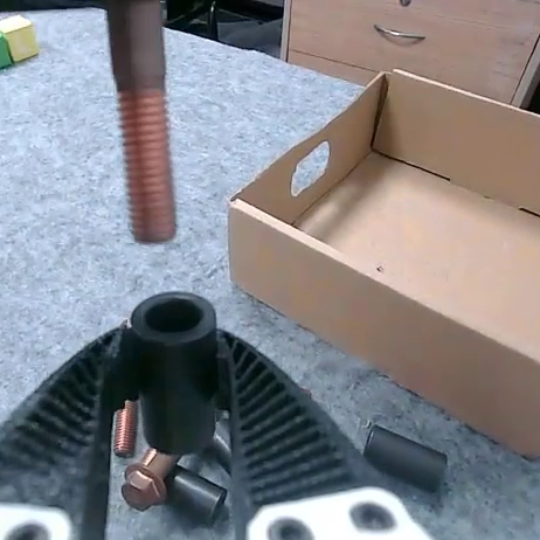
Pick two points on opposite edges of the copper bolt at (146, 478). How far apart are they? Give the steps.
Real span ≈ 1.9 cm
Edges: (125, 472), (165, 485)
Span in the image = √((165 − 125)² + (485 − 472)²) = 42 px
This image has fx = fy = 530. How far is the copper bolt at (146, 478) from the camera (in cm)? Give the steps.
Distance from the camera = focal length × real span ÷ span in the image = 530 × 1.9 ÷ 42 = 24.0 cm
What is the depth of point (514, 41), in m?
1.013
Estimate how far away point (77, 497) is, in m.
0.083
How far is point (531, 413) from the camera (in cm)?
22.6
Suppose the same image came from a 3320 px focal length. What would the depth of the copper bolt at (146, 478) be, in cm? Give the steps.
Distance from the camera = focal length × real span ÷ span in the image = 3320 × 1.9 ÷ 42 = 150.2 cm
